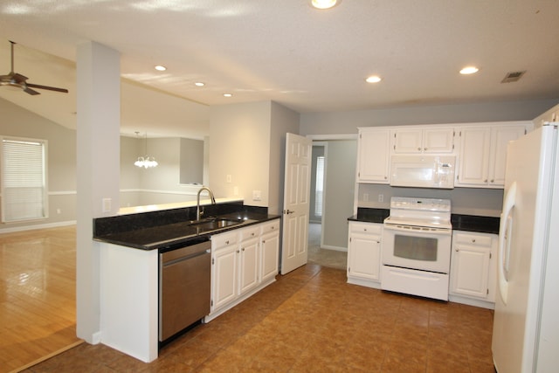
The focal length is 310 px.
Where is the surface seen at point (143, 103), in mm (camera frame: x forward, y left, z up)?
(5195, 2305, 1408)

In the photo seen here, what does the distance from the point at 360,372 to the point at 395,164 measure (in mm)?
2604

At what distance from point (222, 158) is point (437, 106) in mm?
3125

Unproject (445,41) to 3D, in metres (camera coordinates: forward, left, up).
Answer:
(2.24, -1.21, 1.06)

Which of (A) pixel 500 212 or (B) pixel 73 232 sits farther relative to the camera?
(B) pixel 73 232

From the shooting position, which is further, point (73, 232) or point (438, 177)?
point (73, 232)

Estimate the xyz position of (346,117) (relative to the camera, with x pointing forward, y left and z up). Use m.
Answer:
(4.79, -1.05, 1.08)

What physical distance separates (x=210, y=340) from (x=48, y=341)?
134cm

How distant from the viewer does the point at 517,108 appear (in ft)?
12.6

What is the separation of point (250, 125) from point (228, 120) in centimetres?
39

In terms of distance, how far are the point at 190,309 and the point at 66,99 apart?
482cm

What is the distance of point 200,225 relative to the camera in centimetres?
335

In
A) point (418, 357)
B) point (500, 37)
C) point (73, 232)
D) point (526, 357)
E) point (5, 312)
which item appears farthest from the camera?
point (73, 232)

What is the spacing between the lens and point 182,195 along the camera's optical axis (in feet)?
32.0

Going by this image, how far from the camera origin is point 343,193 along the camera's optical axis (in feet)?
18.8

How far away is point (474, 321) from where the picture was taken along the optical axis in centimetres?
320

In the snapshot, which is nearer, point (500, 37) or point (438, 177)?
point (500, 37)

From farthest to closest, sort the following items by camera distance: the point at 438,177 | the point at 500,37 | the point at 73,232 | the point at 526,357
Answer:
the point at 73,232
the point at 438,177
the point at 500,37
the point at 526,357

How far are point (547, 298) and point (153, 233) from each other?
2764mm

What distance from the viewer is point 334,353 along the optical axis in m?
2.55

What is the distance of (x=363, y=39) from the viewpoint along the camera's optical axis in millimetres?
2242

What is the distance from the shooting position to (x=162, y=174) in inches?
394

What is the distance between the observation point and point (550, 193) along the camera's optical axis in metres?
1.61
